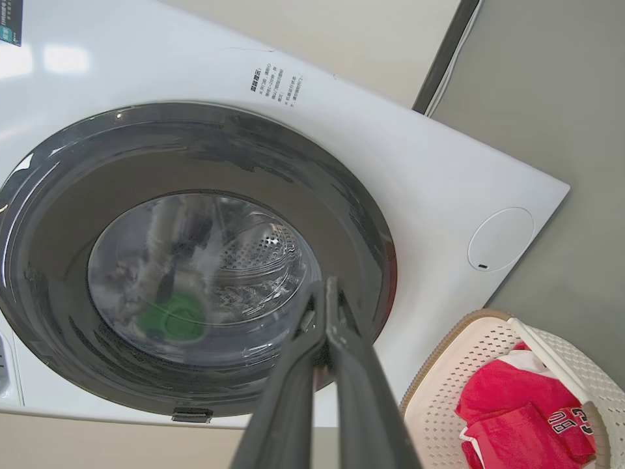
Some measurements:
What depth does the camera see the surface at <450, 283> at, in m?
0.478 m
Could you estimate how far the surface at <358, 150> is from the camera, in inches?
13.1 in
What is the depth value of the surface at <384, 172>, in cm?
35.3 cm
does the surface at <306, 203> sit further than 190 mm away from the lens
yes
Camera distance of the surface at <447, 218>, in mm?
412 mm
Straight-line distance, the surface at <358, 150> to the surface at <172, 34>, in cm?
19.4 cm
